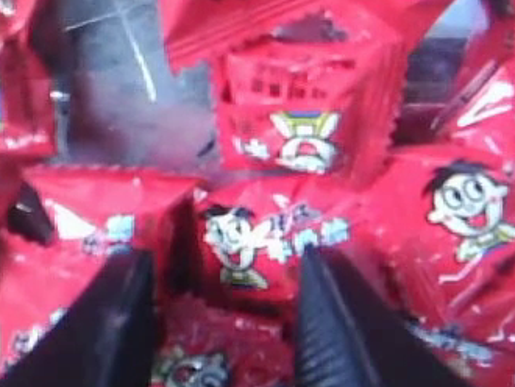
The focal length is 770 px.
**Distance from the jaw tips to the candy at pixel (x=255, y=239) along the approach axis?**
approx. 1.3 centimeters

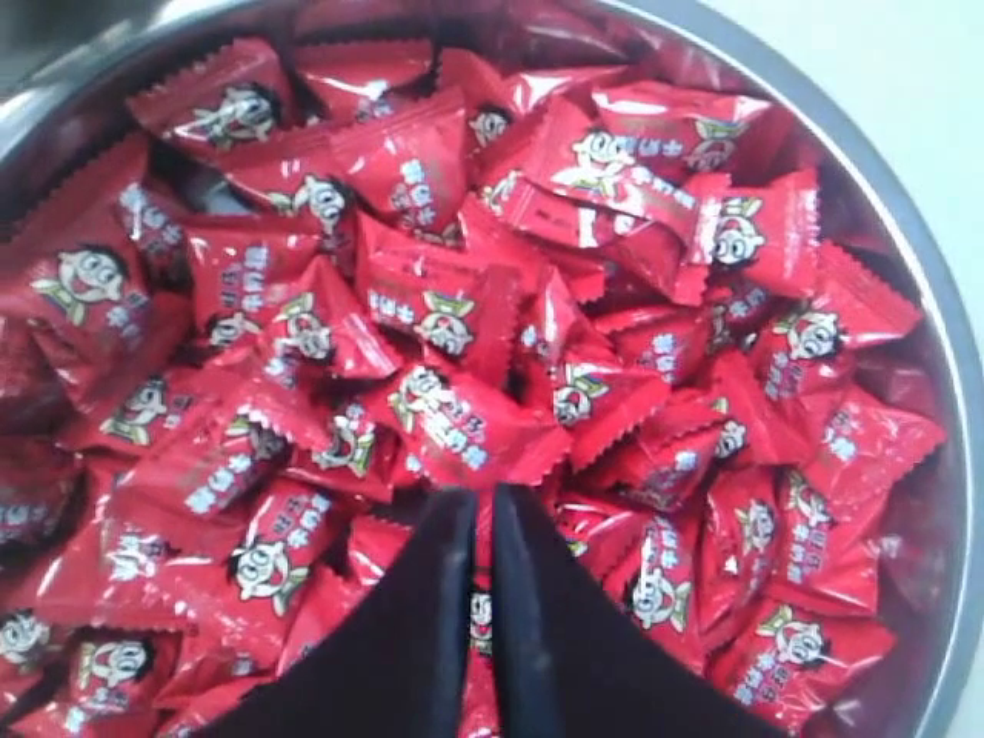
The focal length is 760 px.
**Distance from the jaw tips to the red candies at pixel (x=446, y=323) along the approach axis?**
approx. 4.5 centimeters

